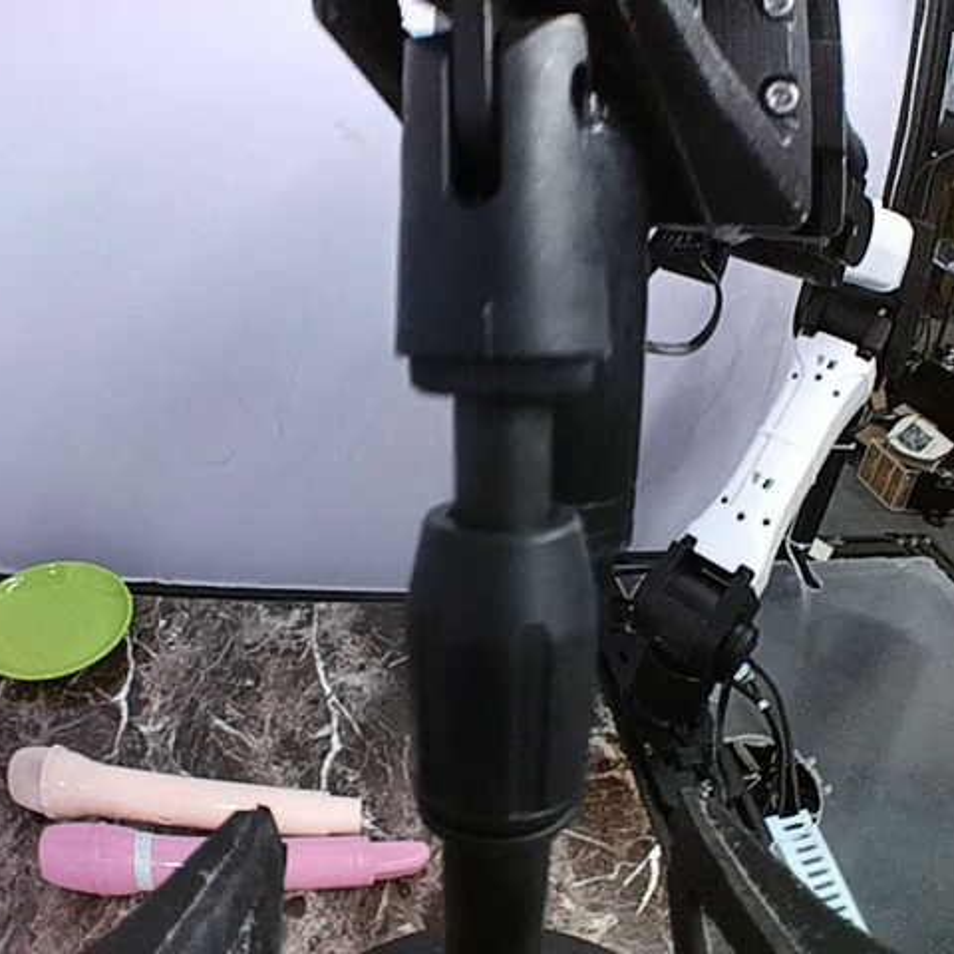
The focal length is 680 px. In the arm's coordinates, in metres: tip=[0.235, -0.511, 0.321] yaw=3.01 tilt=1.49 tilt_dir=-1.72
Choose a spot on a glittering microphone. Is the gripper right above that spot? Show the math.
Glittering microphone: pixel (54, 784)
Spot straight below the gripper: (476, 841)
Offset right in the image ≈ -0.232 m
Offset up in the image ≈ 0.157 m
Image right, in the arm's axes = (cos(yaw), sin(yaw)) = (cos(3.01), sin(3.01)) = (-0.991, 0.131)
Image up, in the arm's axes = (-sin(yaw), cos(yaw)) = (-0.131, -0.991)
Move = offset right × image right + offset up × image up = -0.232 × (-0.991, 0.131) + 0.157 × (-0.131, -0.991) = (0.209, -0.186) m
Target = tip + move = (0.235, -0.511) + (0.209, -0.186) = (0.444, -0.697) m
Length of the move = √(0.209² + (-0.186)²) = 0.280 m
Lined up (within 0.02 m)? 0.280 ≥ 0.02, so no
